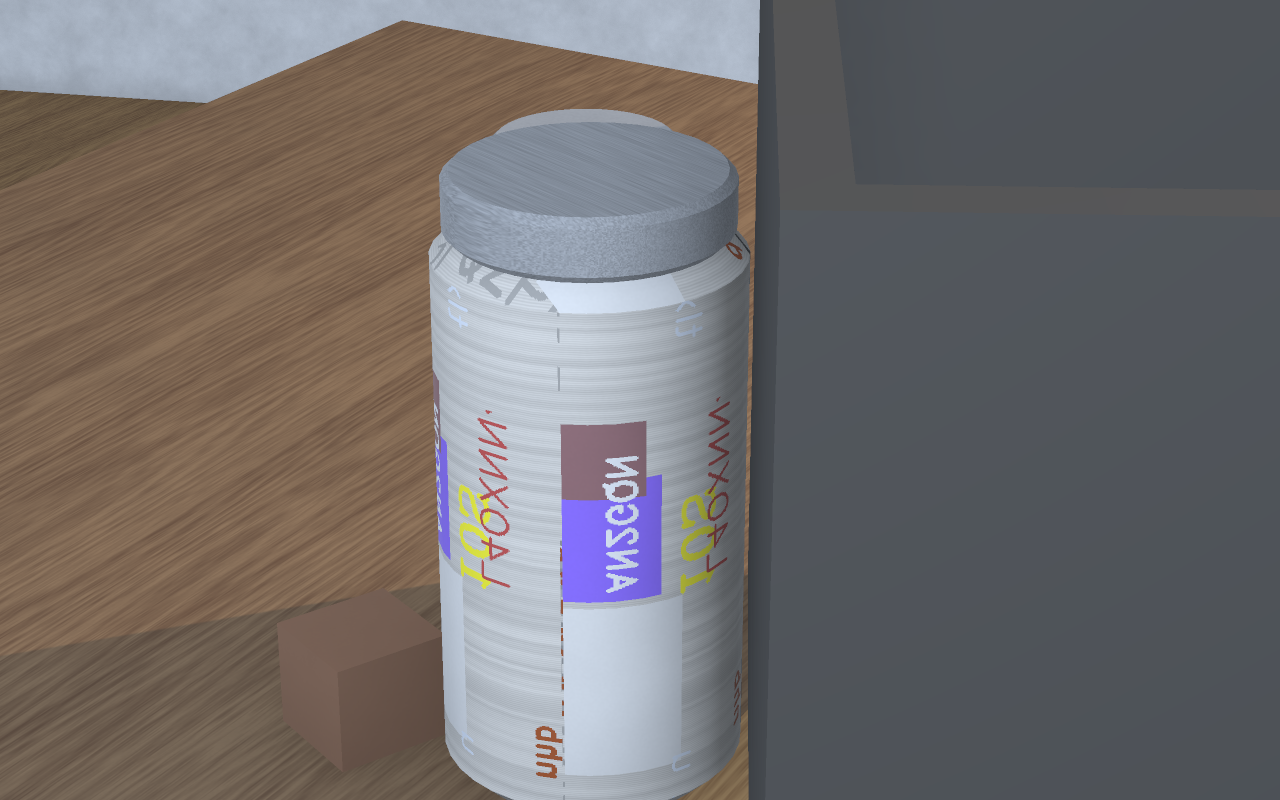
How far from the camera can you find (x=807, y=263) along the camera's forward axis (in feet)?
1.205

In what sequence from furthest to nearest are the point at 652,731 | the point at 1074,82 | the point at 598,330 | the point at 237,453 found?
the point at 237,453 > the point at 1074,82 > the point at 652,731 > the point at 598,330

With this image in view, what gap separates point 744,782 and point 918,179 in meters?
0.159

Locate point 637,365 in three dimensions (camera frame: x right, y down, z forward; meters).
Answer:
(-0.001, -0.007, 0.565)

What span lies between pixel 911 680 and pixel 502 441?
198 millimetres

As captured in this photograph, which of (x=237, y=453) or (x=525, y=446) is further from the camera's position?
(x=237, y=453)

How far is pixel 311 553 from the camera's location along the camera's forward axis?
739 millimetres

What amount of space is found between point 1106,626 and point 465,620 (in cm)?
24.3

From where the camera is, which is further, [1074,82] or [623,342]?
[1074,82]

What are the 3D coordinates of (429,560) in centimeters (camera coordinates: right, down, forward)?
(-5.9, 4.5, 73.6)

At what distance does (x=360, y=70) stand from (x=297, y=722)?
1.785ft

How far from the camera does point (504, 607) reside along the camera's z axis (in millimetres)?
594

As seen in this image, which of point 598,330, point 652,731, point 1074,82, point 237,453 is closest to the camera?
point 598,330

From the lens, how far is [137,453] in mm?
798

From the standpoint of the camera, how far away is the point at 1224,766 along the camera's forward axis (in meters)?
0.399

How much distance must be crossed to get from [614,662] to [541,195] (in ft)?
0.356

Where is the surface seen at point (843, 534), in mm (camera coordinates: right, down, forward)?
(30, 20, 385)

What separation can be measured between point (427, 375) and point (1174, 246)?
507 mm

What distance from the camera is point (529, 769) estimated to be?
1.999 feet

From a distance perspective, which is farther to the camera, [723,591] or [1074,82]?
[1074,82]

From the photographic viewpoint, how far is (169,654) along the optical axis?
688mm

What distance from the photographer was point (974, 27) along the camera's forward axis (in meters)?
0.650

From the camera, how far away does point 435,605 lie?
71.2 cm
